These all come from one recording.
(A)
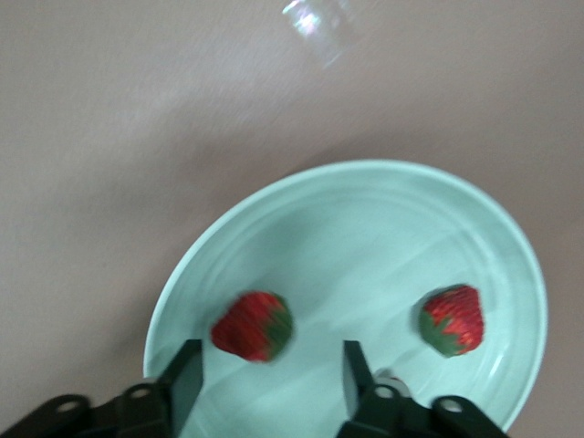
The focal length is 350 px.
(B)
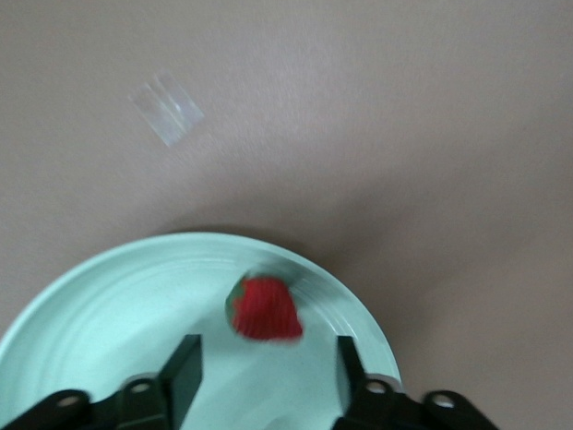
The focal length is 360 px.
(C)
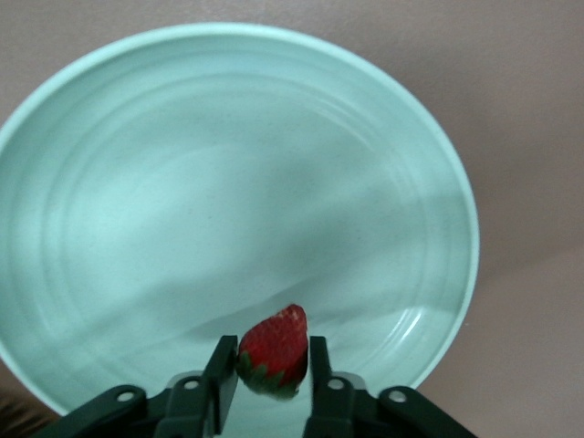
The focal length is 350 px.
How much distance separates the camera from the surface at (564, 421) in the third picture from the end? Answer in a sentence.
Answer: That's 22.9 cm.
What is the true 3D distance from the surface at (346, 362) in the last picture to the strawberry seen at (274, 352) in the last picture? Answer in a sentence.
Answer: My estimate is 5.9 cm.
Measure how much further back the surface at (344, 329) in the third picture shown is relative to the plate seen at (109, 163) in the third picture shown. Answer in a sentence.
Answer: The surface at (344, 329) in the third picture shown is 4.1 cm farther back.
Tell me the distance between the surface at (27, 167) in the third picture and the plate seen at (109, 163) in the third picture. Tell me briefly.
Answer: Looks like 2.6 cm.
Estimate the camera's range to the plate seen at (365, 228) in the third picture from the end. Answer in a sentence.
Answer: The depth is 17.5 cm.
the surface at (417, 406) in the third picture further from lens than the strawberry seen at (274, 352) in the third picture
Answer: nope
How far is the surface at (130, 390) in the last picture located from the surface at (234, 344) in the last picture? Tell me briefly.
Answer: About 5.0 cm.
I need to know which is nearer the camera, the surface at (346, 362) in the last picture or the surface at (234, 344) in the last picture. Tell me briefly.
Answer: Going with the surface at (234, 344) in the last picture.
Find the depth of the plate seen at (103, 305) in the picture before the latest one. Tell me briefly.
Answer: 17.4 cm, roughly.
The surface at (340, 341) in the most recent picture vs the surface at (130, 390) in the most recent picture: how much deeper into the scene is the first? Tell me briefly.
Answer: by 6.8 cm
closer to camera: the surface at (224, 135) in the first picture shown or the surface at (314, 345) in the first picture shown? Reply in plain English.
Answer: The surface at (224, 135) in the first picture shown, it seems.
